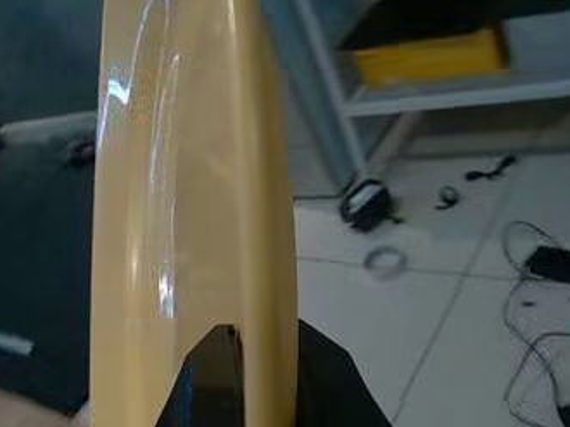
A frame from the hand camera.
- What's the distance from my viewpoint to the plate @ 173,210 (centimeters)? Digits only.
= 17.9
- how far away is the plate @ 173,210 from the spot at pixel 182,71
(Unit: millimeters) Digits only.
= 34
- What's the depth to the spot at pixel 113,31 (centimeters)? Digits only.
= 20.4
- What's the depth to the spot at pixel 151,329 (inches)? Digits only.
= 7.3
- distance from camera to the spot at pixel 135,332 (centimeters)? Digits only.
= 19.2
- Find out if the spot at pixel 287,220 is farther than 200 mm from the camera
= no
